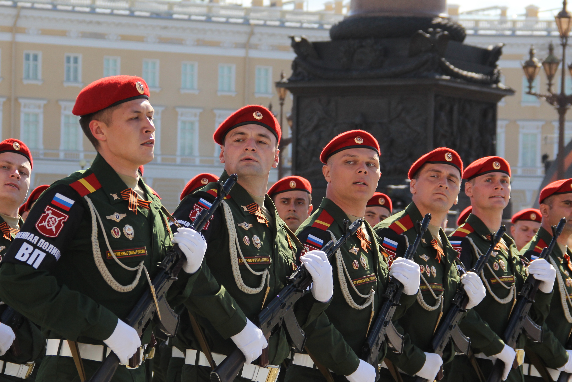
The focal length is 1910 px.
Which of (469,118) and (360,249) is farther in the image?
(469,118)

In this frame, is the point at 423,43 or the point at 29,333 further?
the point at 423,43

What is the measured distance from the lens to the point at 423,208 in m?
10.4

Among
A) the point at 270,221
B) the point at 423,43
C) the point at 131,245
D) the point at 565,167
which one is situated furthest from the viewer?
the point at 565,167

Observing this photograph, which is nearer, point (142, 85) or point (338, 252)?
point (142, 85)

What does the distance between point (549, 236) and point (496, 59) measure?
725 cm

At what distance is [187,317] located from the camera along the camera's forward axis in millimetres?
8167

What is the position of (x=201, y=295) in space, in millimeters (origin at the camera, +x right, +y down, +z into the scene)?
(-328, 408, 7441)

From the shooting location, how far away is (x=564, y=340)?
468 inches

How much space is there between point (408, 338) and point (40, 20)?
69752 mm

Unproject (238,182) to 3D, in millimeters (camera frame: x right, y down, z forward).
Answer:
(-207, -39, 8428)

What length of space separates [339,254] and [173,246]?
6.30 feet

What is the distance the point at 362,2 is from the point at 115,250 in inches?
471

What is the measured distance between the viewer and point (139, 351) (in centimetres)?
693

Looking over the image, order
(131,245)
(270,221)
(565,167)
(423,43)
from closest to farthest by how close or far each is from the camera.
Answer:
(131,245), (270,221), (423,43), (565,167)

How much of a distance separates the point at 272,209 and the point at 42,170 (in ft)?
233

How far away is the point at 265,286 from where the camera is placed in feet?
27.0

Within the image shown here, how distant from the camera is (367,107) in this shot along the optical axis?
1787cm

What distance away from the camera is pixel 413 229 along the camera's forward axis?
10229 mm

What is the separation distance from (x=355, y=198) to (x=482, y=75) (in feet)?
30.6

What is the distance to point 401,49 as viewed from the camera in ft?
58.2

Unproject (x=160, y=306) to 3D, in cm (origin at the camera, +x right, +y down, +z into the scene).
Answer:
(-46, 43, 708)

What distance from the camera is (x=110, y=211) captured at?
7.01 metres
